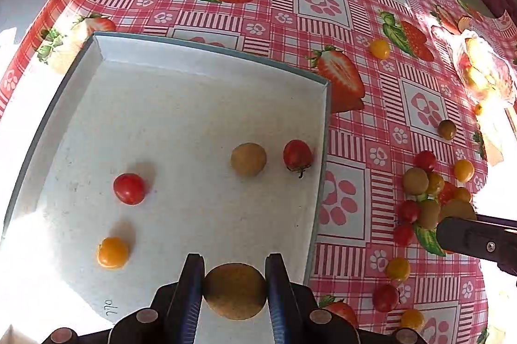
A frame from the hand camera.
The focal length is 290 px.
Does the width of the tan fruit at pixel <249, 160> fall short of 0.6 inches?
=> no
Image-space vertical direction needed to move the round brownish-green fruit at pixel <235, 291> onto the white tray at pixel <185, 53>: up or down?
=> up
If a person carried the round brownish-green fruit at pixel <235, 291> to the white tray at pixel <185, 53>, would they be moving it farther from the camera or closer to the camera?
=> farther
